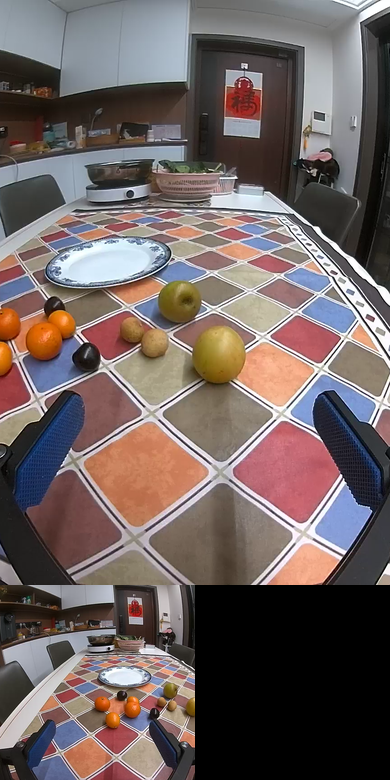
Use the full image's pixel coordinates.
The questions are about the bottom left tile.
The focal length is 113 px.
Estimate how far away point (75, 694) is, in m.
0.371
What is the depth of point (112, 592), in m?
1.492
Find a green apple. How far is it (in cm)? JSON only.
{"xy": [170, 690], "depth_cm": 29.5}
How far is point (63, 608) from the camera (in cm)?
168.6
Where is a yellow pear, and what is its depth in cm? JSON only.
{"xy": [193, 706], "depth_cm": 21.9}
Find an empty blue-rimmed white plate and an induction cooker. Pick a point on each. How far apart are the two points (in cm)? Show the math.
Empty blue-rimmed white plate: at (125, 684), depth ≈ 40.4 cm
Induction cooker: at (101, 643), depth ≈ 90.1 cm
Difference in the image plane ≈ 37.9 cm
Depth difference = 90.1 − 40.4 = 49.7 cm
Distance = √(difference in the image plane² + depth difference²) = √(37.9² + 49.7²) = 62.5 cm
